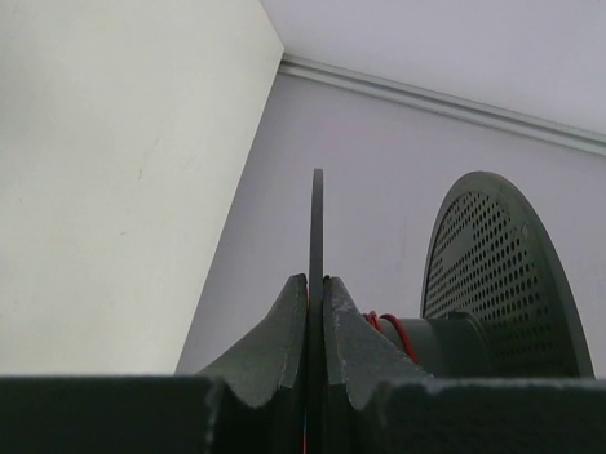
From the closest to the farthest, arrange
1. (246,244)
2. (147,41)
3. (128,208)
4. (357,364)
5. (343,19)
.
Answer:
(357,364) → (147,41) → (128,208) → (343,19) → (246,244)

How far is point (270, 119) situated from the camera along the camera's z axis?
0.90 m

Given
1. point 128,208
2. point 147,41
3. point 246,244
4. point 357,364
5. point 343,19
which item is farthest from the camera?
point 246,244

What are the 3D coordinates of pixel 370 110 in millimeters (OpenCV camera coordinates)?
(117, -202, 872)

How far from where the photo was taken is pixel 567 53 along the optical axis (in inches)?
22.56

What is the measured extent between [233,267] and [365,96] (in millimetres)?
375

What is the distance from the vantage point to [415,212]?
842 mm

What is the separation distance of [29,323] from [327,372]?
1.516ft

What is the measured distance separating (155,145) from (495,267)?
0.48m

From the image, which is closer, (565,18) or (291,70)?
(565,18)

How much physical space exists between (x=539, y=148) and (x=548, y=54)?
25.1 cm

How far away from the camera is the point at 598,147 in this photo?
0.77 meters

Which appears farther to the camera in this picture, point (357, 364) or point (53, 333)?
point (53, 333)

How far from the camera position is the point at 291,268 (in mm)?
871

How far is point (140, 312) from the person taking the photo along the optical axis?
0.66 m

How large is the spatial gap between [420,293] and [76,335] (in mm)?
519

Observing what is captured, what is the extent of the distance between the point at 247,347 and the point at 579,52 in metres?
0.61

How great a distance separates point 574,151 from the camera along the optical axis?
79.7 cm

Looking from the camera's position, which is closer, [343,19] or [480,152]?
[343,19]

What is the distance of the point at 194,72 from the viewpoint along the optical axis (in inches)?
23.67

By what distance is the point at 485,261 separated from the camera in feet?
0.57

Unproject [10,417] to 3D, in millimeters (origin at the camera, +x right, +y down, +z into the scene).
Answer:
(-19, 12, 33)

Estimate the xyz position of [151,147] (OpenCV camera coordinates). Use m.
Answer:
(-0.167, -0.088, 0.567)
